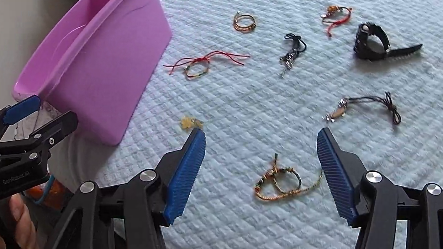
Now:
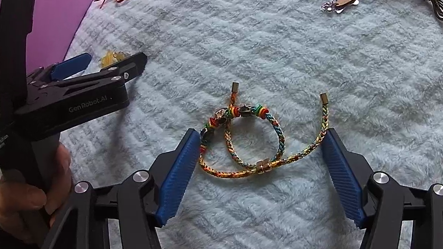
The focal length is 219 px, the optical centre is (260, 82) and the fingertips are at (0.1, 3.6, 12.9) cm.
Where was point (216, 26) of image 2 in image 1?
[265, 120]
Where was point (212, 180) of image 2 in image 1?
[259, 200]
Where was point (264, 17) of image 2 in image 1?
[292, 119]
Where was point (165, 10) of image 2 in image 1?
[230, 99]
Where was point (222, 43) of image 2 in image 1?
[268, 131]
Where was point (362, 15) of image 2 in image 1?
[345, 123]
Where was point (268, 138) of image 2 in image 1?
[290, 182]
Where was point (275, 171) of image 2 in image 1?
[295, 196]
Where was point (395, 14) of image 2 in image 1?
[365, 122]
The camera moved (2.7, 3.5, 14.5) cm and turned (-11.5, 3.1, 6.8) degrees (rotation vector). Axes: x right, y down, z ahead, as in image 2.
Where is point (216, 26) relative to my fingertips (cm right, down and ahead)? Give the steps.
In image 1: (265, 120)
Lens distortion: small
With the camera's turn undone = (265, 120) rotated by (11.5, -3.1, -6.8) degrees = (255, 76)
Disparity in y = 76 - 26 = 50 px
Pixels from centre = 76 - 82 = -6 px
Depth = (focal length * move down - pixels from centre * move ahead) / disparity = (219 * 3.5 - (-6) * 14.5) / 50 = (766.5 - (-87)) / 50 = 853.5 / 50 = 17.1 cm
Right of the camera ~ -3.6 cm
Down from the camera ~ -4.5 cm
From the fingertips = (right, down, depth) - fingertips = (-3.6, -4.5, 17.1) - (0.1, 3.6, 12.9) = (-3.7, -8.1, 4.2) cm
If I closed now, would that point be between the fingertips? no
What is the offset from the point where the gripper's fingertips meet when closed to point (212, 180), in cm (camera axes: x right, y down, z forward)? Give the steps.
In image 1: (259, 200)
Lens distortion: too large to triangulate
Estimated depth ~ 11.6 cm
Right of the camera ~ -2.8 cm
Down from the camera ~ 5.7 cm
From the fingertips = (right, down, depth) - fingertips = (-2.8, 5.7, 11.6) - (0.1, 3.6, 12.9) = (-2.9, 2.1, -1.3) cm
If I closed now, would that point be between the fingertips? maybe
